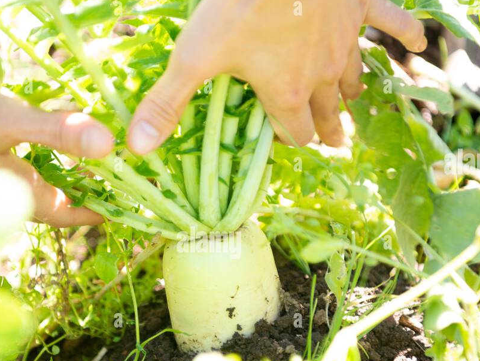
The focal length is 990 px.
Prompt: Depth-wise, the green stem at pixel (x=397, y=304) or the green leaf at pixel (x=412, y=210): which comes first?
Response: The green stem is closest.

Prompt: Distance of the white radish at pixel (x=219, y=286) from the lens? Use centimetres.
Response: I'd say 68.0 centimetres.

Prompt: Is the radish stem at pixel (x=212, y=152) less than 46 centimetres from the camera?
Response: No

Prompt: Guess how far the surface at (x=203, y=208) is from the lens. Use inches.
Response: About 26.2 inches.

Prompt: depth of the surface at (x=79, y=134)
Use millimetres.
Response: It's about 578 millimetres away.

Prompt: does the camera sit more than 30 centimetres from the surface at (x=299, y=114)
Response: Yes

